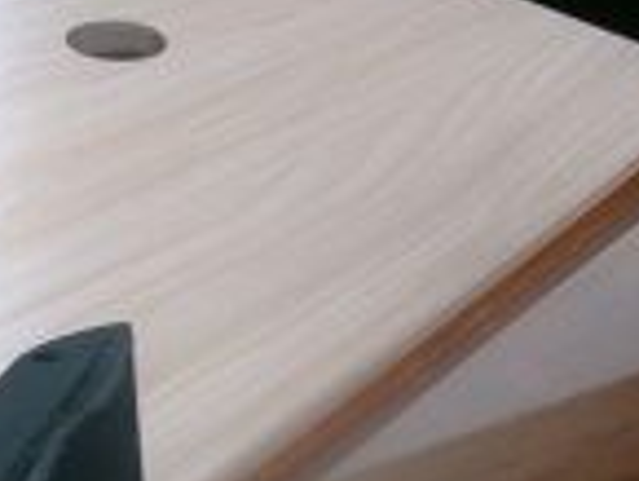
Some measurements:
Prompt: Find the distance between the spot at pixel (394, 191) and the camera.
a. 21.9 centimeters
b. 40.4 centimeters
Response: b

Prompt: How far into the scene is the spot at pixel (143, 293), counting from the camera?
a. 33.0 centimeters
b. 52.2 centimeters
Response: a

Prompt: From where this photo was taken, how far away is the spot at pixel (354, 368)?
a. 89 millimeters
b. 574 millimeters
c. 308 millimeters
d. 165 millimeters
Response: c

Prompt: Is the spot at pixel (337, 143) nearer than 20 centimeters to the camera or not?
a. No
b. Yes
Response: a

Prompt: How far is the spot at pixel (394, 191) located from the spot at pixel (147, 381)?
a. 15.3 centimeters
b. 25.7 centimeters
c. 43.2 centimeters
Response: a

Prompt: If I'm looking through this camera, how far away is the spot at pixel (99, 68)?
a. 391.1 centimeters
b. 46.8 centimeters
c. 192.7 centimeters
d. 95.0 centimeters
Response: b

